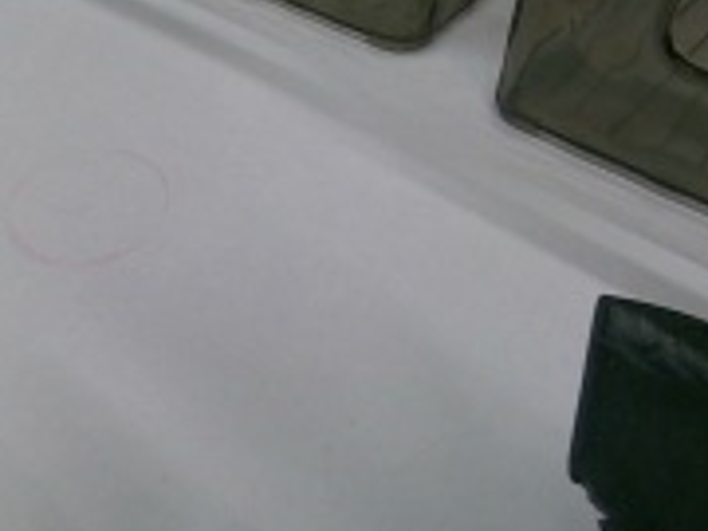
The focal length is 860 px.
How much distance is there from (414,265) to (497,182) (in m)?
0.03

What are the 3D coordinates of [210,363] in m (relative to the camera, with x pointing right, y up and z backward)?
(-0.028, -0.019, -0.167)

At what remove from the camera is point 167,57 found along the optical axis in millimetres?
236

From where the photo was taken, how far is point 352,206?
20.0cm

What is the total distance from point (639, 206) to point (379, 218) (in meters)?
0.06

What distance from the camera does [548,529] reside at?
150 millimetres

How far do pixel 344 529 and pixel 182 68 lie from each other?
0.14m

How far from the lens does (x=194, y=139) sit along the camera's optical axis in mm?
213

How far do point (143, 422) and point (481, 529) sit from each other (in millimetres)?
62

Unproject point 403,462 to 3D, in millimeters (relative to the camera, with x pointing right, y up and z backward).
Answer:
(8, -35, -156)

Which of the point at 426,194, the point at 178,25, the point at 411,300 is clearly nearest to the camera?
the point at 411,300

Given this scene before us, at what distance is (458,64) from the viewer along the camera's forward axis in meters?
0.24

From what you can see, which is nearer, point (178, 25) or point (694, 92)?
point (694, 92)

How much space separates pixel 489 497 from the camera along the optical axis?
0.502 feet

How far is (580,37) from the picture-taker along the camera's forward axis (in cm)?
19.9

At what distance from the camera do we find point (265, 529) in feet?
0.48

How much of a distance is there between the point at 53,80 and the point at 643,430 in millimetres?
187

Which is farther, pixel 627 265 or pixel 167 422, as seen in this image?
pixel 627 265

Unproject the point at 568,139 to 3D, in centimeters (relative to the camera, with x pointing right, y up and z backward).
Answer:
(4.9, 3.0, -21.6)

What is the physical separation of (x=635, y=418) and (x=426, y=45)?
0.17 m

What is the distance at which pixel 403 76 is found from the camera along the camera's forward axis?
0.23m

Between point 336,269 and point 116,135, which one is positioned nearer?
point 336,269

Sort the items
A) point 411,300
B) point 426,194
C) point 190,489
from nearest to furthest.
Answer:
point 190,489 < point 411,300 < point 426,194
